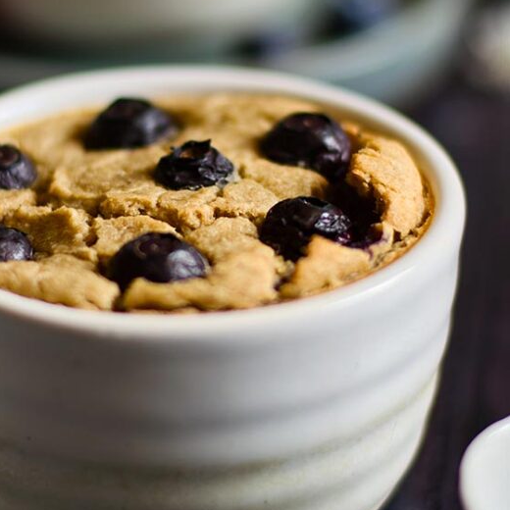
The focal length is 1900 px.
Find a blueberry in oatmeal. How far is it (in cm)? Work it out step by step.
Pixel: (303, 226)
Edge pixels: (259, 231), (349, 220)
Size in pixels = √((349 - 259)² + (231 - 220)²) = 91 px
True size ≈ 1.5 cm
Depth = focal length · true size / size in pixels = 1900 · 1.5 / 91 = 31.3 cm
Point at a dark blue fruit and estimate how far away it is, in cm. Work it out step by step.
Pixel: (157, 260)
Edge pixels: (110, 262), (204, 257)
Size in pixels = √((204 - 110)² + (262 - 257)²) = 94 px
True size ≈ 1.5 cm
Depth = focal length · true size / size in pixels = 1900 · 1.5 / 94 = 30.3 cm
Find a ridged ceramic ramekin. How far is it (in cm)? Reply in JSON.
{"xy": [174, 383], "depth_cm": 28.8}
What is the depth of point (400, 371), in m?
0.305
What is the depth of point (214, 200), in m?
0.321
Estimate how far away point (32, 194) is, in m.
0.330
